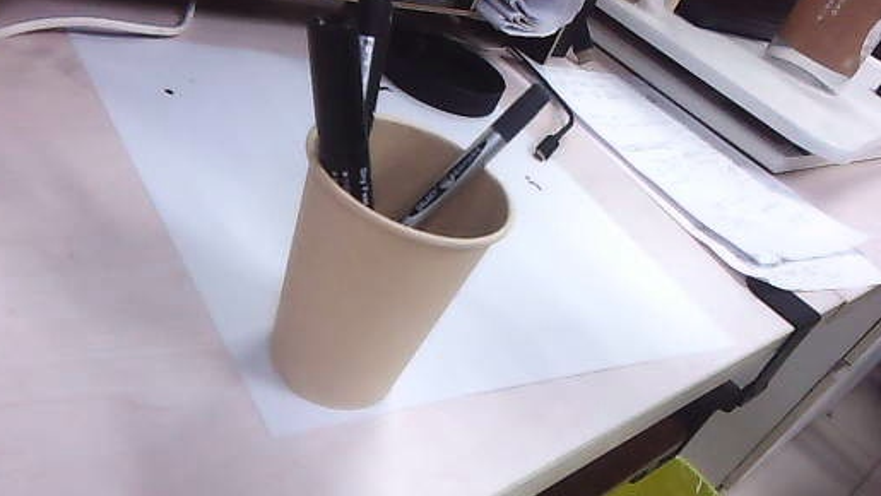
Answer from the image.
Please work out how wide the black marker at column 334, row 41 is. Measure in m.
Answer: approximately 0.014 m
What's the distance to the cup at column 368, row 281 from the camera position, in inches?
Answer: approximately 9.7 in
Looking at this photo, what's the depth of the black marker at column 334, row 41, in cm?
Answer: approximately 22.4 cm
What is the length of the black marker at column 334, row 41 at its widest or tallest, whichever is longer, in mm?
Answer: approximately 52 mm
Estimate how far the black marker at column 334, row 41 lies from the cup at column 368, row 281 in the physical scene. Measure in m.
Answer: approximately 0.073 m
